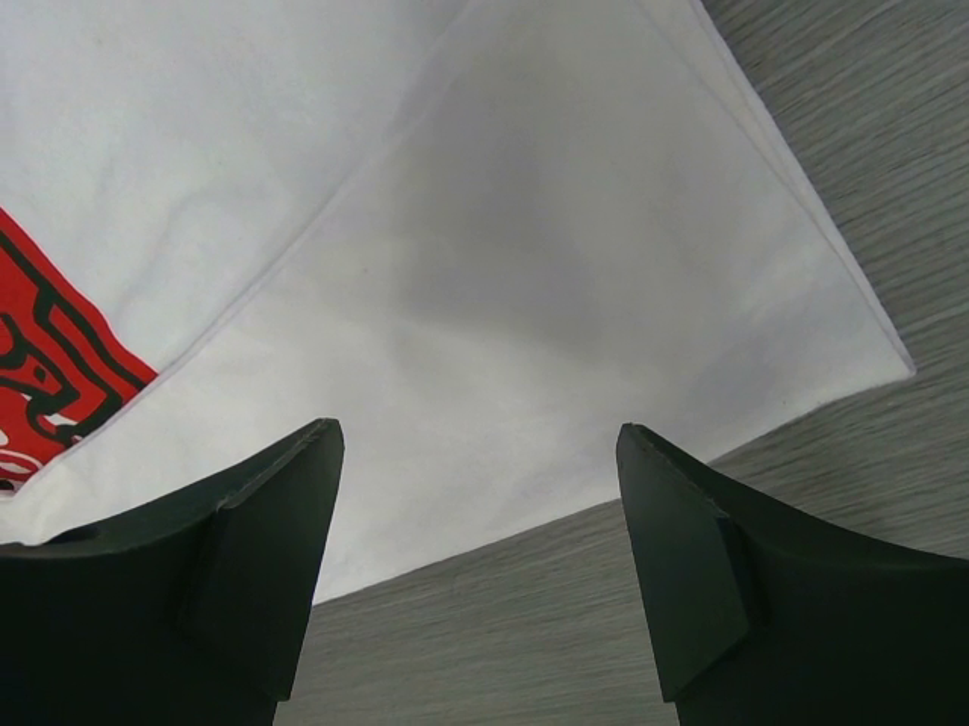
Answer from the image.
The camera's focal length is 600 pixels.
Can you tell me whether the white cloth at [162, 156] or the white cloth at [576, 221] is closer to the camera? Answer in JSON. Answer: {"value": "white cloth at [576, 221]"}
